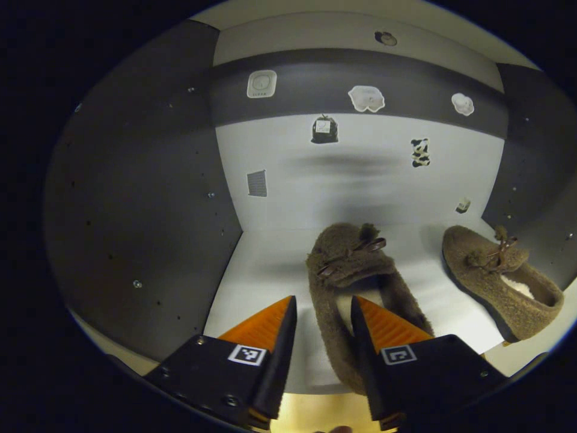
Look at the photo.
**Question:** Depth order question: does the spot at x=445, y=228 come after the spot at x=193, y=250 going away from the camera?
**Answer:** Yes

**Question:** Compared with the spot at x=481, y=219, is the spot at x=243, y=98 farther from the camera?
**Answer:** No

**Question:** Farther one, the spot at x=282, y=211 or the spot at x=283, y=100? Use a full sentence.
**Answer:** In this photo, of the spot at x=282, y=211 and the spot at x=283, y=100, the more distant one is the spot at x=282, y=211.

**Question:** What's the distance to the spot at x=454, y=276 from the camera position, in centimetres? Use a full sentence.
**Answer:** The spot at x=454, y=276 appears at a camera distance of 17.8 cm.

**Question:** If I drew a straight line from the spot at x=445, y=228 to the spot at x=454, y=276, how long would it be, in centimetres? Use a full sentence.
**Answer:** The distance of the spot at x=445, y=228 from the spot at x=454, y=276 is about 13.4 cm.

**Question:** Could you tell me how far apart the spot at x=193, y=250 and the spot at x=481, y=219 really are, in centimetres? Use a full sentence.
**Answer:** As the crow flies, the spot at x=193, y=250 to the spot at x=481, y=219 is 53.1 cm.

